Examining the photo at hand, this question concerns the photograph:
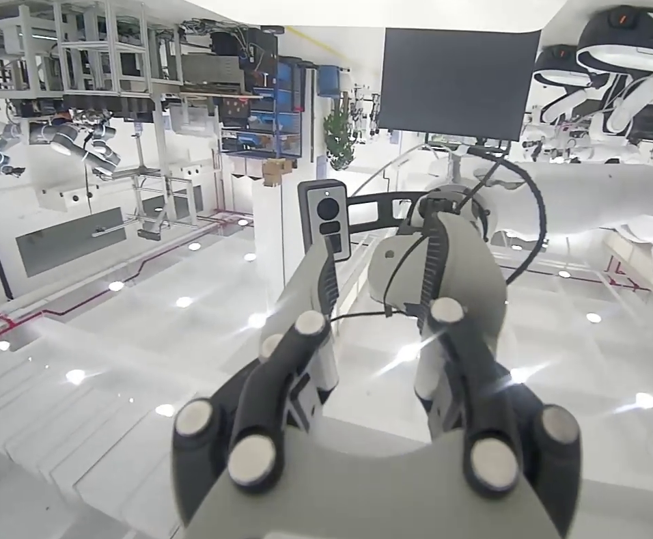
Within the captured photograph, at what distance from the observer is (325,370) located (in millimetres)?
89

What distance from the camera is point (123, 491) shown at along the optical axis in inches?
116.96

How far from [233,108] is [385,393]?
13.027ft

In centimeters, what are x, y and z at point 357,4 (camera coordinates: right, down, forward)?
(4.9, -42.0, 46.8)

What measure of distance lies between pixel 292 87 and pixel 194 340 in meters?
3.505

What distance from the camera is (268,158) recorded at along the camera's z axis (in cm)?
427.1

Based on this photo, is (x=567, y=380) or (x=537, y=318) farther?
(x=537, y=318)

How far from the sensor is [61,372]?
3813 millimetres

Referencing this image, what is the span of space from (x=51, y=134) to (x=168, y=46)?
5.384ft

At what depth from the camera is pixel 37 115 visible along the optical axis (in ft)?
10.670

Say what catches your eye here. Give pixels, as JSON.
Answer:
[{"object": "zip tie", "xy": [391, 283]}]

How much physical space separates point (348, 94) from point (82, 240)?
4464 mm

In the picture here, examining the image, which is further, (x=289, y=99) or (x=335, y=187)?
(x=289, y=99)

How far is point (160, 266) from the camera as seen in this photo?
5.435 m

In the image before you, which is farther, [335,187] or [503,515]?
[335,187]

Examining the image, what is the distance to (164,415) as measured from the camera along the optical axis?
11.428ft

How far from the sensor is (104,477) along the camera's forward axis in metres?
3.057

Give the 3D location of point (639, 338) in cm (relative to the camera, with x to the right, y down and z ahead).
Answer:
(459.0, 104.9, 419.0)
